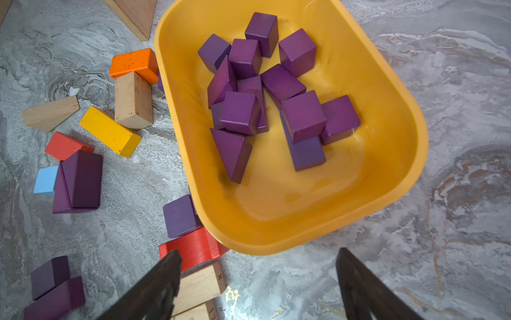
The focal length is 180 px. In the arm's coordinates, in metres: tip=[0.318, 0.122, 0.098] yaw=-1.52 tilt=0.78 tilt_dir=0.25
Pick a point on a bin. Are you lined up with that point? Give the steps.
Bin: at (290, 199)
Spot straight below the gripper: (262, 252)
Error right in the picture ~ 0.019 m
Error up in the picture ~ 0.035 m
Picture right, in the arm's axes = (cos(yaw), sin(yaw)) = (cos(-1.52), sin(-1.52)) = (0.051, -0.999)
Picture up, in the arm's axes = (-sin(yaw), cos(yaw)) = (0.999, 0.051)
Move = error right * picture right + error up * picture up = 0.019 * (0.051, -0.999) + 0.035 * (0.999, 0.051) = (0.036, -0.017) m
Goal = tip + move = (0.318, 0.122) + (0.036, -0.017) = (0.354, 0.105) m
Distance to move = sqrt(0.036**2 + (-0.017)**2) = 0.040 m
Lined up (within 0.02 m)? 0.040 >= 0.02, so no
